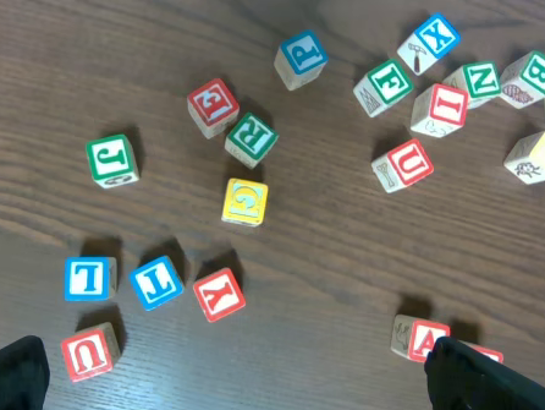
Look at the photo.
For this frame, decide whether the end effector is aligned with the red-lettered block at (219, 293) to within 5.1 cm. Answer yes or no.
no
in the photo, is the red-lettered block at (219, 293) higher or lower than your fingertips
higher
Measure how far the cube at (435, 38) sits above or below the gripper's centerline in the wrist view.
6.4 cm up
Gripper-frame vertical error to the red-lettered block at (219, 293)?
10.1 cm down
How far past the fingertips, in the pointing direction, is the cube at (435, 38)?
around 28.1 cm
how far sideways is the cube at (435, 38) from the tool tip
16.3 cm right
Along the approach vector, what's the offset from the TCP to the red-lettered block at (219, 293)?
around 16.3 cm
